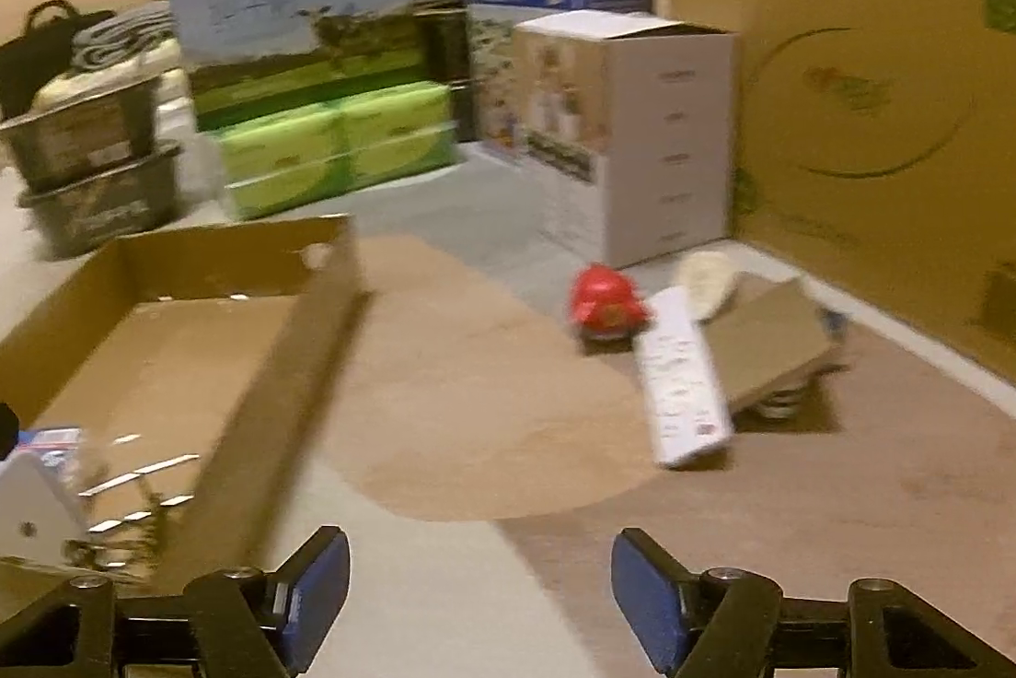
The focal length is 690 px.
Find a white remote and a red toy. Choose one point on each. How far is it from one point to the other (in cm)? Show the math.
White remote: at (678, 377), depth ≈ 37.3 cm
Red toy: at (607, 310), depth ≈ 41.6 cm
Offset in the image plane ≈ 5.2 cm
Depth offset = 41.6 − 37.3 = 4.3 cm
Total distance = √(offset in the image plane² + depth offset²) = √(5.2² + 4.3²) = 6.7 cm
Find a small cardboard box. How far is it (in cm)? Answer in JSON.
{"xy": [622, 102], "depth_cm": 45.1}
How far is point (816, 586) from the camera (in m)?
0.269
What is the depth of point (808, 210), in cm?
47.4
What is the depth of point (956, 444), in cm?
32.6
